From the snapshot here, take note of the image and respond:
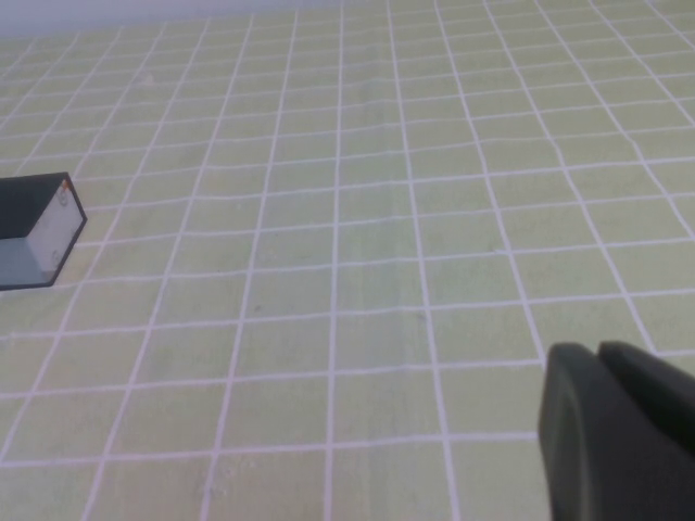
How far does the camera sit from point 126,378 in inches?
12.71

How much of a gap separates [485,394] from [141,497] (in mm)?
152

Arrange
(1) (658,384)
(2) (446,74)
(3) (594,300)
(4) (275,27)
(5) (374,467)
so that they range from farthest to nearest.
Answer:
(4) (275,27)
(2) (446,74)
(3) (594,300)
(5) (374,467)
(1) (658,384)

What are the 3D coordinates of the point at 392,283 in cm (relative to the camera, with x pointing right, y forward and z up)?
(2.6, 35.5, -0.5)

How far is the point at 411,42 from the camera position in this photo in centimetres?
61.5

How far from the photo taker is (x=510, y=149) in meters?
0.450

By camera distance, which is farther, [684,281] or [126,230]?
[126,230]

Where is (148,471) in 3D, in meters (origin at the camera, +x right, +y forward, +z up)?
(-0.083, 0.280, -0.083)

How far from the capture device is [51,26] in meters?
0.738

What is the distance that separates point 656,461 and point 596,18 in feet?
2.072

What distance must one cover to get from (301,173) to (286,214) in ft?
0.160

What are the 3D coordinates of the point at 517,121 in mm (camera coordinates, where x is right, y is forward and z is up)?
(124, 478, 111)

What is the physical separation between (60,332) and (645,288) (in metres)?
0.305

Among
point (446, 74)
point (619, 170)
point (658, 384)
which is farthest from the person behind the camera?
point (446, 74)

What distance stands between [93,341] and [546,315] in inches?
9.13

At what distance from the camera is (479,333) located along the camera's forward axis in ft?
1.055

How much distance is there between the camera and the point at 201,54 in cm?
65.2

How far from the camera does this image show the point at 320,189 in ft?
1.417

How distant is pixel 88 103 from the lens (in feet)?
1.918

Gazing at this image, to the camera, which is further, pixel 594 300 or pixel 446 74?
pixel 446 74

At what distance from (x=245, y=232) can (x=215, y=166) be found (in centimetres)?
8.9

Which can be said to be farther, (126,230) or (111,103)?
(111,103)

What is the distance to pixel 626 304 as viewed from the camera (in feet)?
1.075
